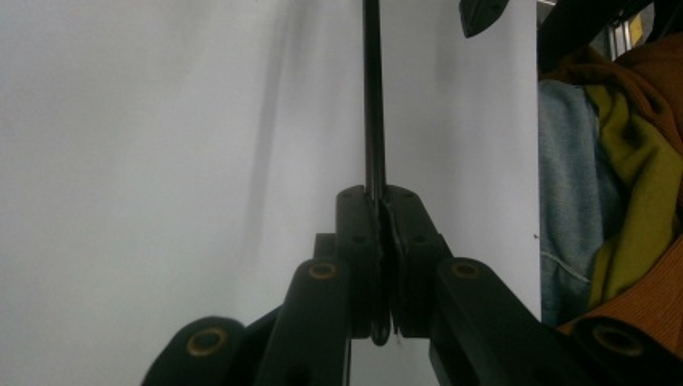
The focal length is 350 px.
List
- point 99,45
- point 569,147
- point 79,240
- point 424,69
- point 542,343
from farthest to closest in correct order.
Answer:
point 569,147, point 424,69, point 99,45, point 79,240, point 542,343

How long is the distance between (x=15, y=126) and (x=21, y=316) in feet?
0.246

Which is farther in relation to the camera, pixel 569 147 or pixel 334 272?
pixel 569 147

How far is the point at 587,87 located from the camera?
0.315 m

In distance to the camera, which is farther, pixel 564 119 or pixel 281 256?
pixel 564 119

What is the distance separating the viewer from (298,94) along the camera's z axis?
6.62 inches

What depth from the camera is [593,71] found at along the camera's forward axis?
1.035 feet

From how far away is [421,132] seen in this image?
0.176 metres

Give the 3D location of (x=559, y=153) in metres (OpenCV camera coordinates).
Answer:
(0.158, -0.029, 0.252)

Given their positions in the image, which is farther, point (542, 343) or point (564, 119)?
point (564, 119)

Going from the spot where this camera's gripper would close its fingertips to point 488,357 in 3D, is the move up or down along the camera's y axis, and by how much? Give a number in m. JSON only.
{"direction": "down", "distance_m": 0.016}

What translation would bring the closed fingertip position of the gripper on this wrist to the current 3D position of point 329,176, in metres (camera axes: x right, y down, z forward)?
(-0.015, -0.015, 0.047)

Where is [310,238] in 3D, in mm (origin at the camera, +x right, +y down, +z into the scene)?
(-14, 20, 151)

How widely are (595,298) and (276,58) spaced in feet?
0.767

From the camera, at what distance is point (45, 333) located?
0.125m

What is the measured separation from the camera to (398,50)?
0.186m

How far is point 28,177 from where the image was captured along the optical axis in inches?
5.38

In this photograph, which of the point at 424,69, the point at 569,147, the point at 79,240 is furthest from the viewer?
the point at 569,147

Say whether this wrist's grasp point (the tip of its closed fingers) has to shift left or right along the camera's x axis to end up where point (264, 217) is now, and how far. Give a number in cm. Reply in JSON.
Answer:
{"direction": "left", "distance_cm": 4.3}

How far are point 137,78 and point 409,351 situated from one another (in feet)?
0.553

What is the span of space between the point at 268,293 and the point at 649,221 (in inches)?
8.84

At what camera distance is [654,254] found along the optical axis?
0.676 feet

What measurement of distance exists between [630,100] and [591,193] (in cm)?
9.7

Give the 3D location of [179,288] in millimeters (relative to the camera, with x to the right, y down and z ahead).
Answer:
(-64, 38, 137)

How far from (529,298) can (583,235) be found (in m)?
0.103

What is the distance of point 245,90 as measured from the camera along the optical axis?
0.163 metres

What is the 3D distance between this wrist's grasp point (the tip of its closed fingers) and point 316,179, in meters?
0.052
